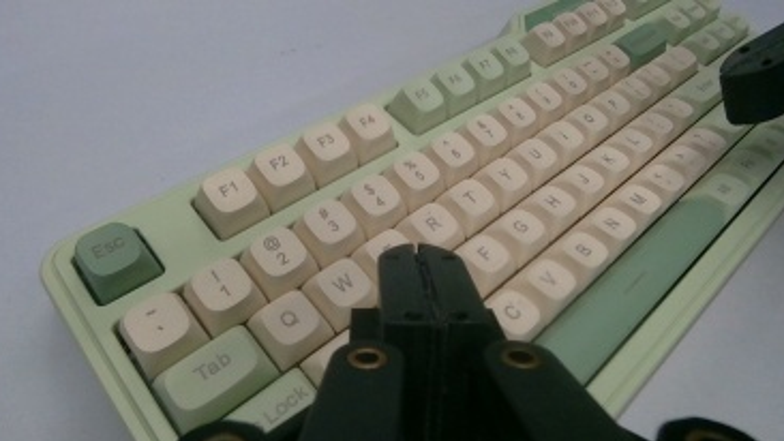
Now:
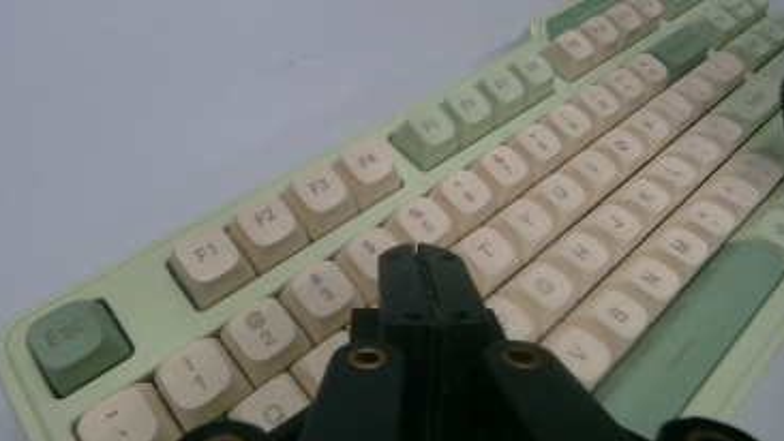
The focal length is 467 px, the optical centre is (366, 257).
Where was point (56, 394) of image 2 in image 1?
[98, 303]
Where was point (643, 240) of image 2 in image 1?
[609, 195]
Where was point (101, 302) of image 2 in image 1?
[135, 231]
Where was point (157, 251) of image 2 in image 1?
[185, 189]
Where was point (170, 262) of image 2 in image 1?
[194, 200]
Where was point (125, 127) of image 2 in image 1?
[142, 101]
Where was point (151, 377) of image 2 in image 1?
[180, 291]
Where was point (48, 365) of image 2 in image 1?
[94, 273]
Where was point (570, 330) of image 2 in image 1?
[542, 261]
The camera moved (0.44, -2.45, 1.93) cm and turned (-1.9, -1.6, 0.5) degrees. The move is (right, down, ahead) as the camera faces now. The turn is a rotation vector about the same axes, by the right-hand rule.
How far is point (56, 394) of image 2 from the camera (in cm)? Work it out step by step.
In image 1: (98, 303)
Lens distortion: small
With the camera's turn undone = (98, 303) rotated by (1.9, 1.6, -0.5) degrees = (116, 289)
Disparity in y = 289 - 394 = -105 px
Pixels from centre = 289 - 257 = 32 px
Depth = (focal length * move down - pixels from centre * move ahead) / disparity = (467 * (-2.45) - 32 * 1.93) / (-105) = (-1144.15 - 61.76) / (-105) = -1205.91 / (-105) = 11.5 cm
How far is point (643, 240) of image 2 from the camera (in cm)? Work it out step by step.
In image 1: (609, 195)
Lens distortion: small
With the camera's turn undone = (609, 195) rotated by (1.9, 1.6, -0.5) degrees = (626, 176)
Disparity in y = 176 - 240 = -64 px
Pixels from centre = 176 - 257 = -81 px
Depth = (focal length * move down - pixels from centre * move ahead) / disparity = (467 * (-2.45) - (-81) * 1.93) / (-64) = (-1144.15 - (-156.33)) / (-64) = -987.82 / (-64) = 15.4 cm
